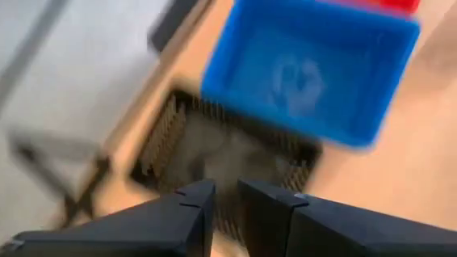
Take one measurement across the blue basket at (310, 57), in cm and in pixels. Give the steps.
Physical size ≈ 16.5 cm
Opposite edges: (223, 33), (395, 89)
Size in the image = √((395 - 223)² + (89 - 33)²) = 181 px
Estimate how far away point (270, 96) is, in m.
0.302
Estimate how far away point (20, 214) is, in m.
1.271
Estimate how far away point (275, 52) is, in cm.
30.4
